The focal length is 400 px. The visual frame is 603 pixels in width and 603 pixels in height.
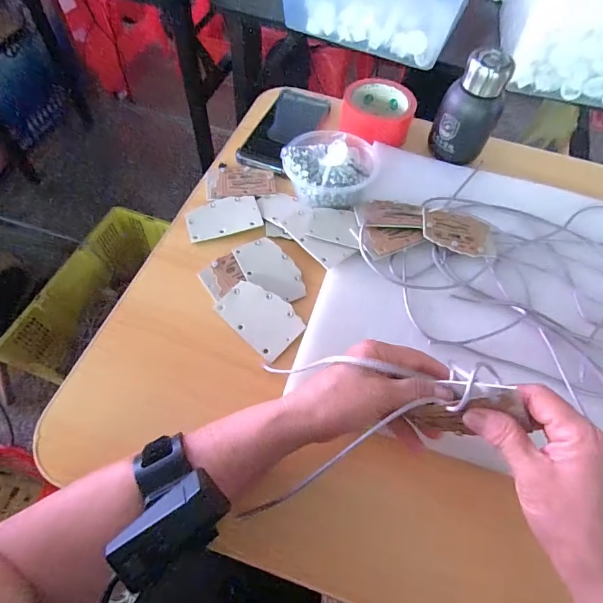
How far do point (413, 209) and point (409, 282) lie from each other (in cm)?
10.2

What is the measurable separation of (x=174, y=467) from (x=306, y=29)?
0.673 m

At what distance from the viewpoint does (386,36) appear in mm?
609

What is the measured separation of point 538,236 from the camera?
0.460m

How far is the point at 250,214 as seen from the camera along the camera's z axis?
18.44 inches

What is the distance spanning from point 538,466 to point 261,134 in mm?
488

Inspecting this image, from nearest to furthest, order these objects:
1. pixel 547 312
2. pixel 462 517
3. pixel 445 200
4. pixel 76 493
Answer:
pixel 76 493, pixel 462 517, pixel 547 312, pixel 445 200

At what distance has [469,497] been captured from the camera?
13.37 inches

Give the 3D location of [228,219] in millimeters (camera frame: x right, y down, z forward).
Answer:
(-85, -96, 465)

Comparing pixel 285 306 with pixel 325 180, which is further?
pixel 325 180

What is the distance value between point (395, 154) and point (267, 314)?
298 mm

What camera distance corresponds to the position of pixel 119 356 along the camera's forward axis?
39.7 centimetres

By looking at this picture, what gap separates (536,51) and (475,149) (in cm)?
17.6

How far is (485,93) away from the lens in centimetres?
47.3

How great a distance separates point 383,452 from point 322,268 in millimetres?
192

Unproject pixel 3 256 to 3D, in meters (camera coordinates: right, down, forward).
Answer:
(-0.702, -0.107, 0.938)

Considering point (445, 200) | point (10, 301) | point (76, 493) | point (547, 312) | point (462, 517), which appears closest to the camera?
point (76, 493)

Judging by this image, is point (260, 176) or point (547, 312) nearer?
point (547, 312)

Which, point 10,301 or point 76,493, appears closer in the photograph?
point 76,493

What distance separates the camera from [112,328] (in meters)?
0.394

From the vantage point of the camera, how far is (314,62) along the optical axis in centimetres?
115.4

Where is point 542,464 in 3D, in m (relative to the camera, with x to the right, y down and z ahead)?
(0.151, 0.102, 0.248)

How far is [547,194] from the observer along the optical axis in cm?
50.4
